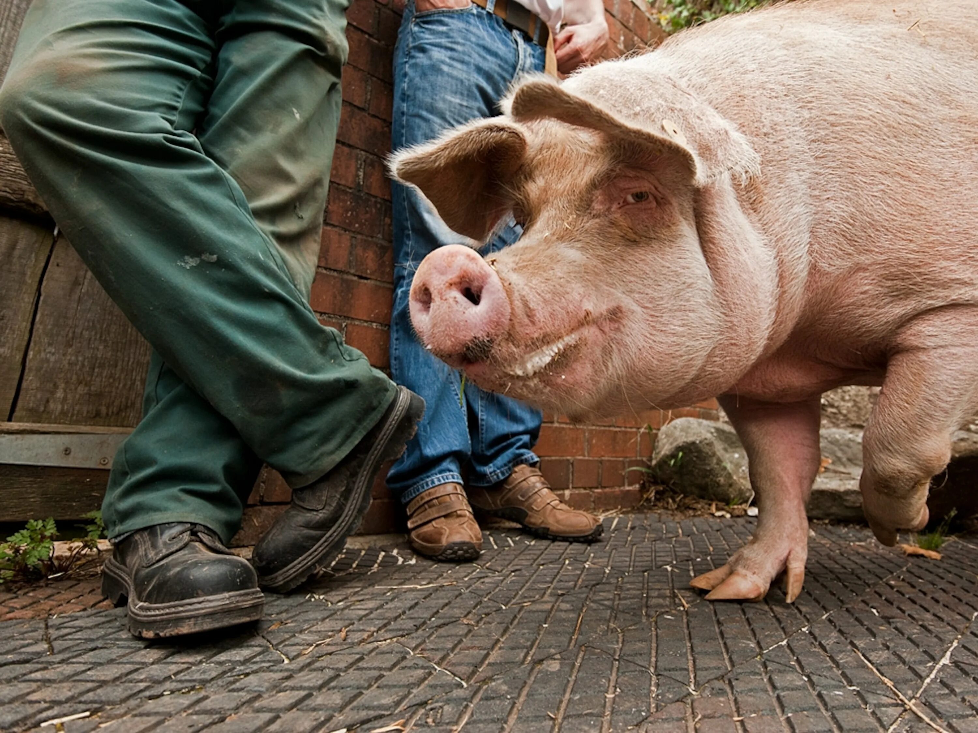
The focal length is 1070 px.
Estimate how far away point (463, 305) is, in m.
1.045
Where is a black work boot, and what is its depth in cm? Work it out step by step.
Location: (333, 502)
Opposite edges: (263, 586), (420, 398)
Size in pixels = √((420 - 263)² + (586 - 398)²) = 245 px
Real size ≈ 29.7 cm
Depth = focal length × real size / size in pixels = 1070 × 29.7 / 245 = 129.7 cm
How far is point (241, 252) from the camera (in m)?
1.234
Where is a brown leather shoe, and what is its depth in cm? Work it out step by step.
Location: (535, 507)
Opposite edges: (469, 486), (600, 533)
Size in pixels = √((600 - 469)² + (533 - 486)²) = 139 px
Real size ≈ 22.9 cm
Depth = focal length × real size / size in pixels = 1070 × 22.9 / 139 = 176.3 cm
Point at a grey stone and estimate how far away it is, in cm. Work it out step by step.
Location: (727, 467)
Opposite edges: (652, 453), (858, 481)
Size in pixels = √((858 - 652)² + (481 - 453)²) = 208 px
Real size ≈ 44.4 cm
Depth = focal length × real size / size in pixels = 1070 × 44.4 / 208 = 228.4 cm
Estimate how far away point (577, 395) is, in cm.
111.6
